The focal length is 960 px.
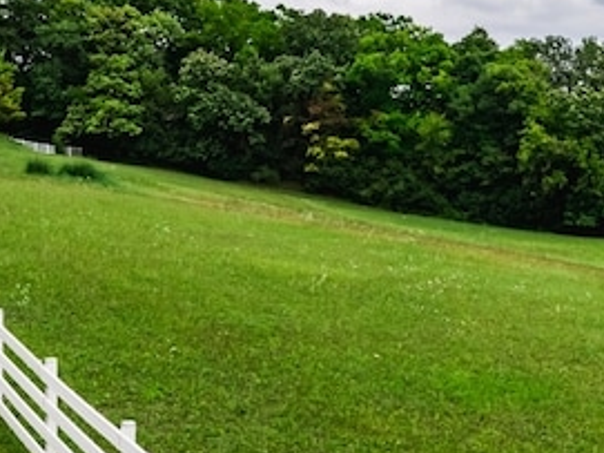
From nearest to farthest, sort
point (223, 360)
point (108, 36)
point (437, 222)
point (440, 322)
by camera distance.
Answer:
point (223, 360), point (440, 322), point (437, 222), point (108, 36)

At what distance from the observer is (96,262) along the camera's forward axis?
17.6m

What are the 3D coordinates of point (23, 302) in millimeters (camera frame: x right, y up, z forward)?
(-4055, -1108, 14761)

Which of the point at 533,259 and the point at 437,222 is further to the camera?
the point at 437,222

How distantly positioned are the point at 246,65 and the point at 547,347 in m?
49.5

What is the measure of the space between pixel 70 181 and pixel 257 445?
29.0 m

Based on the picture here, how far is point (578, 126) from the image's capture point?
53991 millimetres

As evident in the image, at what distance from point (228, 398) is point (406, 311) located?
5326mm

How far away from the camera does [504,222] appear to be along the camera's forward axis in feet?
183

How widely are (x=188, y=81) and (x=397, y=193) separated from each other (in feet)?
48.5

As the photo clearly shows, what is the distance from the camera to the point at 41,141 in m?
69.4

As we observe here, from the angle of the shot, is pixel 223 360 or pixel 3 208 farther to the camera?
pixel 3 208

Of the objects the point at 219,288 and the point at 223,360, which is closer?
the point at 223,360

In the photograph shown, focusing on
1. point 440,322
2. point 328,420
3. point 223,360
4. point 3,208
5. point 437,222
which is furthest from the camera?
point 437,222

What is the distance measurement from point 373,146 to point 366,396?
4752 cm

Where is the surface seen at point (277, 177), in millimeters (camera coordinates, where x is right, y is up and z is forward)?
(-1419, 3031, 59825)

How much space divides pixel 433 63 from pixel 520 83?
270 inches

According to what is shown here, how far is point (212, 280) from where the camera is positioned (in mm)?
16896

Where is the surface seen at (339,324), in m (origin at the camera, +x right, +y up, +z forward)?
(0.58, -1.46, 14.49)

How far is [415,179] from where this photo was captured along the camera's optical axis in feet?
186

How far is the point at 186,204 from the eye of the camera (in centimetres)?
3258

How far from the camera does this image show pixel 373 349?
1326cm

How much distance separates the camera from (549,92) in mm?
56369
